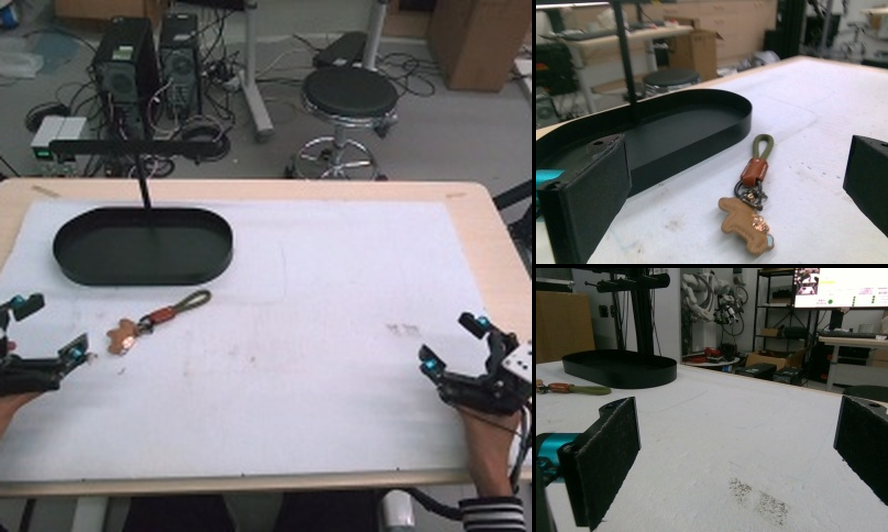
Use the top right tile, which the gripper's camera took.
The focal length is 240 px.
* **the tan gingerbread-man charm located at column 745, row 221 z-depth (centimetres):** 19.1
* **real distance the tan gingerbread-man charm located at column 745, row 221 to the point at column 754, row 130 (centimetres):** 17.6
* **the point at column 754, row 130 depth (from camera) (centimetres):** 34.7
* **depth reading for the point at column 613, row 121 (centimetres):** 35.5
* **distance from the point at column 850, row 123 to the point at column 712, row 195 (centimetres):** 24.9
